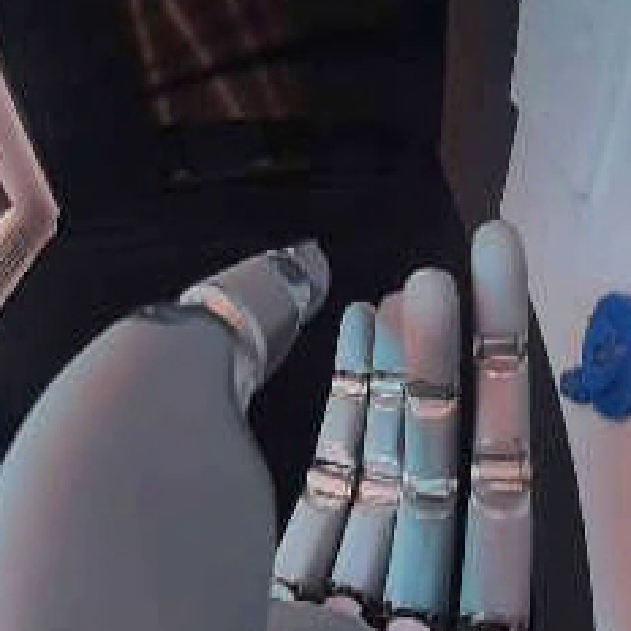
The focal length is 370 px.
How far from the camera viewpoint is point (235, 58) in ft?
3.694

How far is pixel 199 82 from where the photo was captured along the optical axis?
1.184 meters

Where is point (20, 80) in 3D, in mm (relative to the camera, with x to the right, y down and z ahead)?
(-1290, -939, 1232)

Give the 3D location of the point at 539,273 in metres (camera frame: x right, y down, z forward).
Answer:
(0.192, -0.033, 0.289)

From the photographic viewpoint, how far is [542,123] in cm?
25.9

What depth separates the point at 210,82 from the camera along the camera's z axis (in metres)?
1.182

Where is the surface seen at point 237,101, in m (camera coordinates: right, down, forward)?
(-0.250, -0.604, 1.204)

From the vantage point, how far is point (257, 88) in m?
1.171

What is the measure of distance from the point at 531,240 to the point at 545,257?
0.031 m

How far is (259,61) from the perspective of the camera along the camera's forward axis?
1122mm

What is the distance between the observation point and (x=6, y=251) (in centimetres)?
117.2

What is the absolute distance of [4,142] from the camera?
1.218 metres

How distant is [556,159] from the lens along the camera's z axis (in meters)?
0.244
